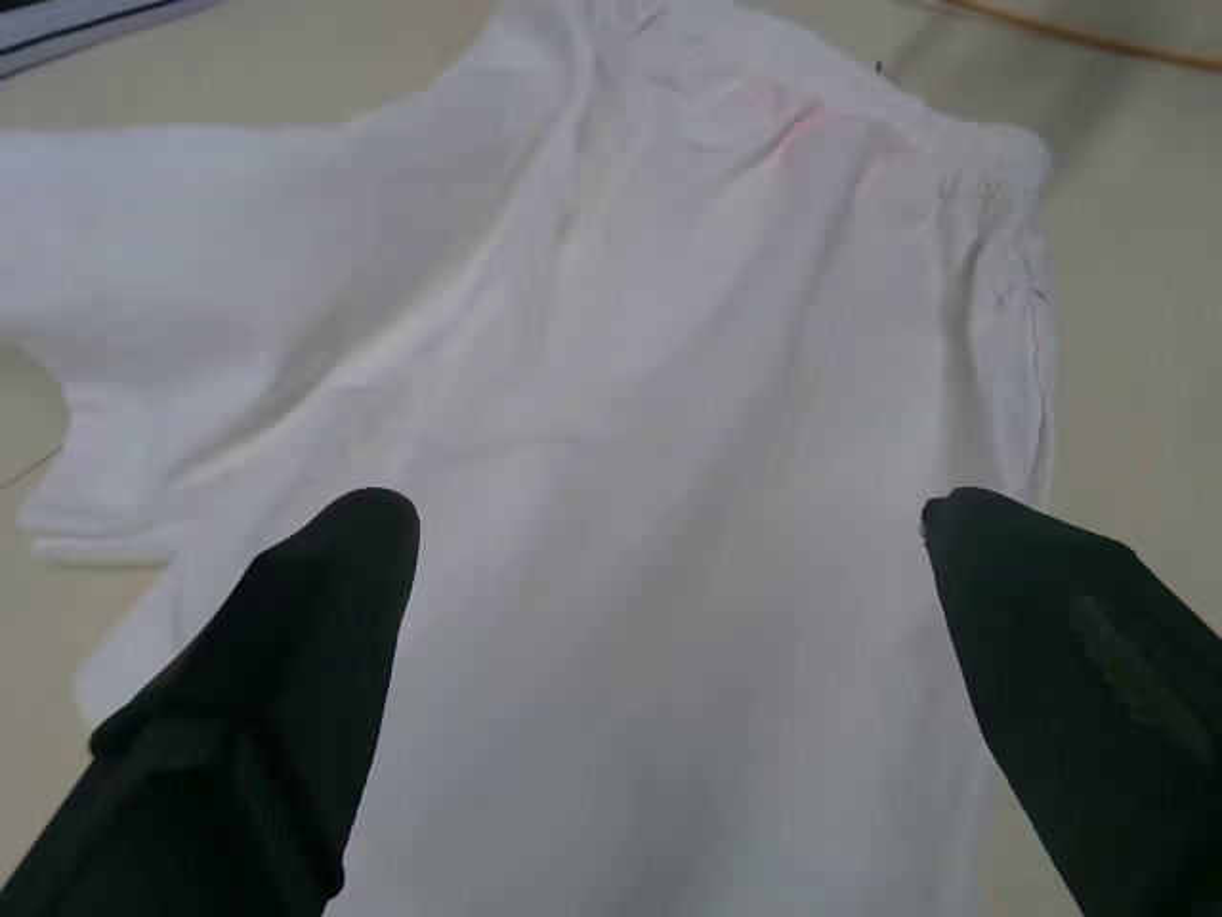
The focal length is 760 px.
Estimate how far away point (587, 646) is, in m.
0.208
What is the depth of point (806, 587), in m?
0.221
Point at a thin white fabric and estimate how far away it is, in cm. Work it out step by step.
Position in the image: (659, 297)
Edges: (58, 458), (1047, 458)
Size in pixels = 1047 − 58 = 989 px
Real size ≈ 32.8 cm
Depth = focal length × real size ÷ size in pixels = 760 × 32.8 ÷ 989 = 25.2 cm
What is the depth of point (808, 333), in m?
0.270
